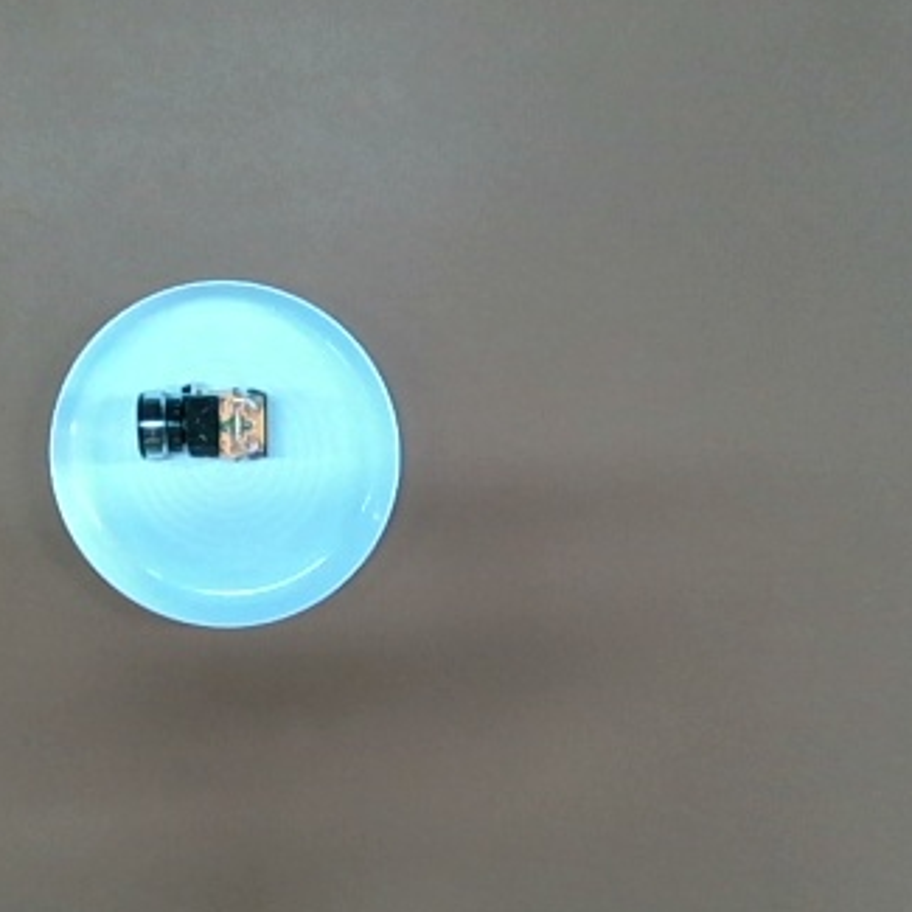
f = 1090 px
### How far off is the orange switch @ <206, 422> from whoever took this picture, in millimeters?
560 millimeters

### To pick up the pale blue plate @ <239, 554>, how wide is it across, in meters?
0.186 meters

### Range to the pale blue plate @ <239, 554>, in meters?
0.604 meters

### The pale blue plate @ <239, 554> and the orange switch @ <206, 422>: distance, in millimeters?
82 millimeters

